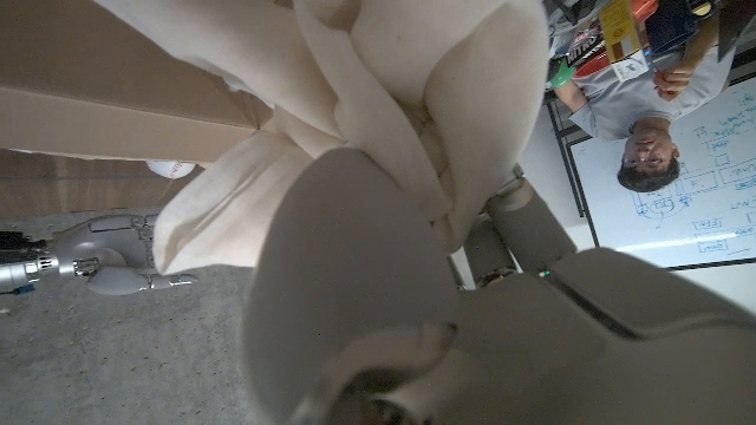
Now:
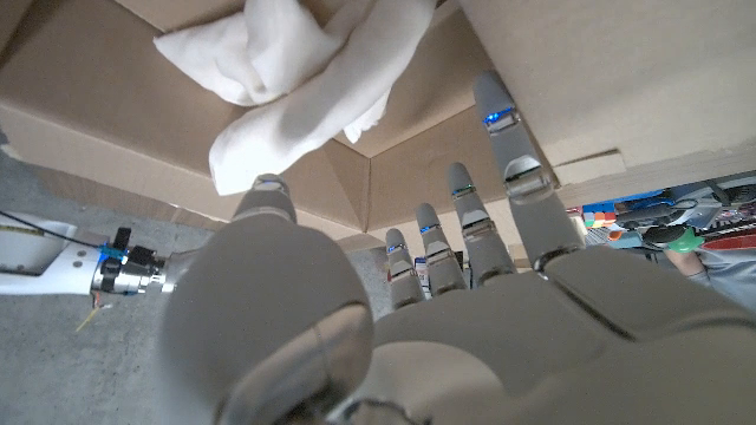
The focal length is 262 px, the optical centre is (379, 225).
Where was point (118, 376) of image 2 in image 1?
[87, 372]
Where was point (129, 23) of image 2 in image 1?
out of view
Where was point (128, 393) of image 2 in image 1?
[107, 382]
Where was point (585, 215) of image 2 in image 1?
hidden
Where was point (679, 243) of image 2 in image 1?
[558, 78]
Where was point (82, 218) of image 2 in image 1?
out of view
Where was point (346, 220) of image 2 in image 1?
[233, 121]
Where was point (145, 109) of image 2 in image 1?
out of view
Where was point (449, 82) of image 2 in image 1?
out of view
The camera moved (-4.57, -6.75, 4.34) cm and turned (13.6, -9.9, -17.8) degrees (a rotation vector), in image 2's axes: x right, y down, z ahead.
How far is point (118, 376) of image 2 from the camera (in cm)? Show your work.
Same point in image 1: (87, 372)
Lens distortion: small, but non-square pixels can throw off triangulation
Estimated depth ≈ 61.3 cm
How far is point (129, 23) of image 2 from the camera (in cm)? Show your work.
Same point in image 1: out of view, so can't triangulate
Estimated depth ≈ 19.3 cm
